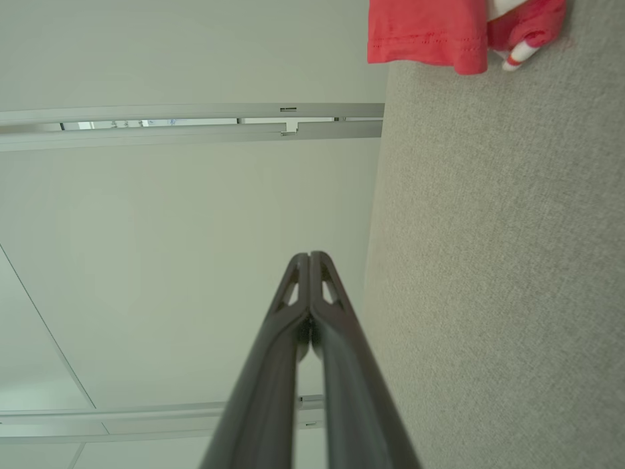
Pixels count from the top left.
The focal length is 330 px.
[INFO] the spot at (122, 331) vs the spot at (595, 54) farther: The spot at (122, 331).
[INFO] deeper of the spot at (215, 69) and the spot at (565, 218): The spot at (215, 69).
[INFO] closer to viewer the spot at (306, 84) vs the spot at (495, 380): The spot at (495, 380).
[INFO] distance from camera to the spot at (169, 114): 67.2 cm.
